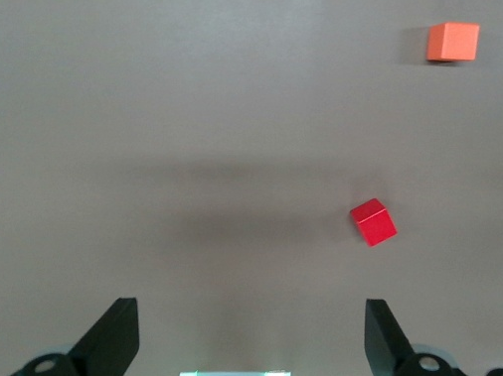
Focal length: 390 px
Question: Should the end effector go left or right so it's aligned with the red block at pixel (x=372, y=217)?
Answer: From what I can see, right.

Question: Along the gripper's pointing direction, would the red block at pixel (x=372, y=217) lie beyond a 25 centimeters advance?
Answer: Yes.

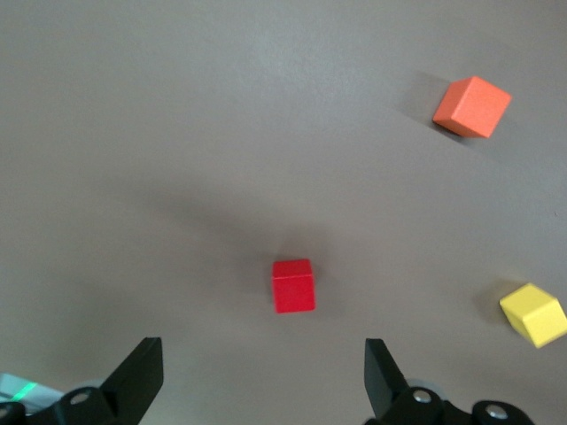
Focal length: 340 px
Question: Should the end effector go left or right so it's aligned with the orange cube at pixel (x=473, y=105)?
Answer: From what I can see, right.

Question: Along the gripper's pointing direction, would the orange cube at pixel (x=473, y=105) lie beyond a 10 centimeters advance?
Answer: Yes.

